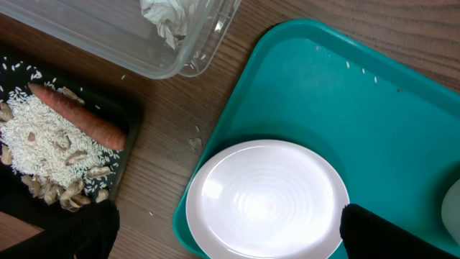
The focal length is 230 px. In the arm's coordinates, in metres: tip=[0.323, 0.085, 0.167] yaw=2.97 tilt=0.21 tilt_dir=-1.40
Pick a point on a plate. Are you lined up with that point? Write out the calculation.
Plate: pixel (267, 198)
Going straight down, the gripper lands at: (241, 120)
Error right in the picture ≈ 0.035 m
Error up in the picture ≈ -0.095 m
Picture right, in the arm's axes = (cos(yaw), sin(yaw)) = (cos(2.97), sin(2.97)) = (-0.985, 0.171)
Picture up, in the arm's axes = (-sin(yaw), cos(yaw)) = (-0.171, -0.985)
Move = error right × picture right + error up × picture up = 0.035 × (-0.985, 0.171) + (-0.095) × (-0.171, -0.985) = (-0.018, 0.100) m
New position = tip + move = (0.323, 0.085) + (-0.018, 0.100) = (0.305, 0.185) m
Length of the move = √((-0.018)² + 0.100²) = 0.102 m
Lined up (within 0.02 m)? 0.102 ≥ 0.02, so no
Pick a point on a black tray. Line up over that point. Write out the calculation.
Black tray: pixel (26, 208)
Going straight down, the gripper lands at: (241, 120)
Error right in the picture ≈ -0.276 m
Error up in the picture ≈ -0.122 m
Picture right, in the arm's axes = (cos(yaw), sin(yaw)) = (cos(2.97), sin(2.97)) = (-0.985, 0.171)
Picture up, in the arm's axes = (-sin(yaw), cos(yaw)) = (-0.171, -0.985)
Move = error right × picture right + error up × picture up = -0.276 × (-0.985, 0.171) + (-0.122) × (-0.171, -0.985) = (0.293, 0.073) m
New position = tip + move = (0.323, 0.085) + (0.293, 0.073) = (0.616, 0.158) m
Length of the move = √(0.293² + 0.073²) = 0.302 m
Lined up before the move (within 0.02 m)? 0.302 ≥ 0.02, so no
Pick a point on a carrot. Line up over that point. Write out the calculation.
Carrot: pixel (101, 129)
Going straight down, the gripper lands at: (241, 120)
Error right in the picture ≈ -0.147 m
Error up in the picture ≈ -0.007 m
Picture right, in the arm's axes = (cos(yaw), sin(yaw)) = (cos(2.97), sin(2.97)) = (-0.985, 0.171)
Picture up, in the arm's axes = (-sin(yaw), cos(yaw)) = (-0.171, -0.985)
Move = error right × picture right + error up × picture up = -0.147 × (-0.985, 0.171) + (-0.007) × (-0.171, -0.985) = (0.146, -0.018) m
New position = tip + move = (0.323, 0.085) + (0.146, -0.018) = (0.469, 0.067) m
Length of the move = √(0.146² + (-0.018)²) = 0.147 m
Lined up before the move (within 0.02 m)? 0.147 ≥ 0.02, so no
